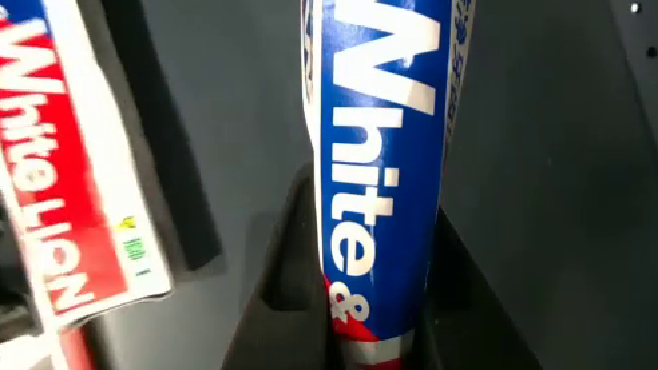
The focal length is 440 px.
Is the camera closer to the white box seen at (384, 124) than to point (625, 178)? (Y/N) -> Y
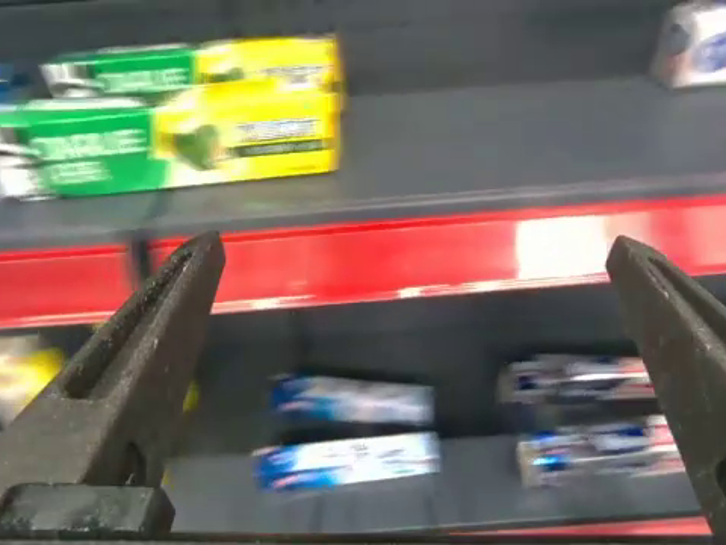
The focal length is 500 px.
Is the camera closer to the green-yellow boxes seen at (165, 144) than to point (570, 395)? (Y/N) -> Y
